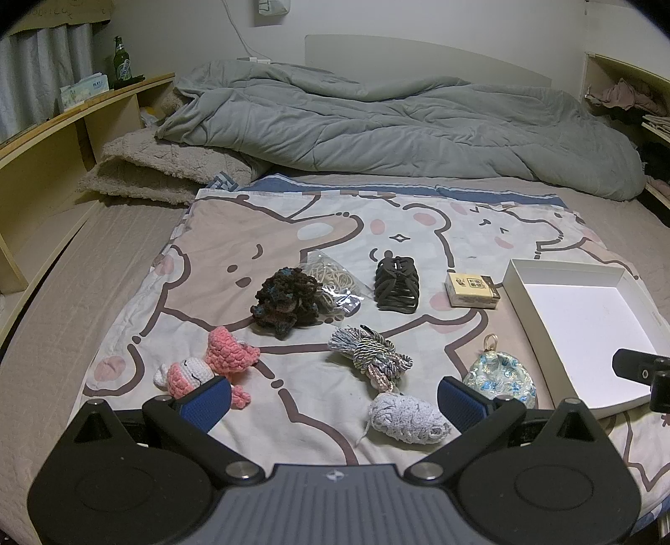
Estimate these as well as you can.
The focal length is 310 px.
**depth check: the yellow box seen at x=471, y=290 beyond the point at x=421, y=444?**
Yes

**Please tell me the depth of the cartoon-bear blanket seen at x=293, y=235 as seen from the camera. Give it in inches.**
21.9 in

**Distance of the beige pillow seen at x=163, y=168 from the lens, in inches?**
24.1 in

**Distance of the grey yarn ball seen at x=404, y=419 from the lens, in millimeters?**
272 mm

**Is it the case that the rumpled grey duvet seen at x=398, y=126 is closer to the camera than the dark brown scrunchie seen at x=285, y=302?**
No

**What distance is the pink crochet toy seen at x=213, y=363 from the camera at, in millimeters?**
325 mm

